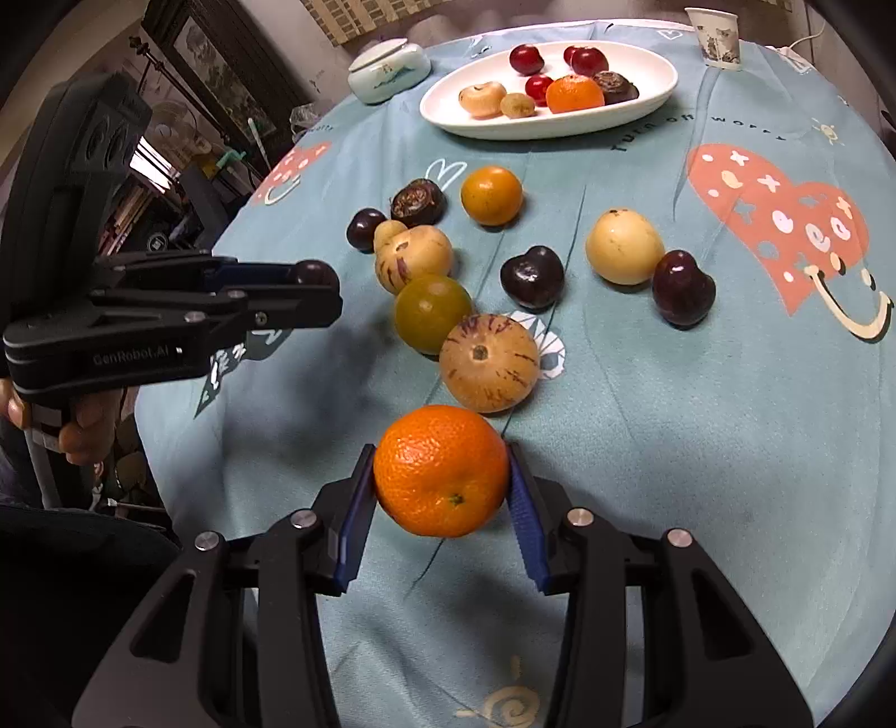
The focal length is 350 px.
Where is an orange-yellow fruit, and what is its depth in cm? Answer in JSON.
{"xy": [440, 461], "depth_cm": 9.5}
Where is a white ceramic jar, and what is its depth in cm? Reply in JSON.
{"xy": [384, 71], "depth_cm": 36.6}
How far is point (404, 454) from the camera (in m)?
0.098
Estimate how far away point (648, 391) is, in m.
0.127
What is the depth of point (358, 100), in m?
0.466
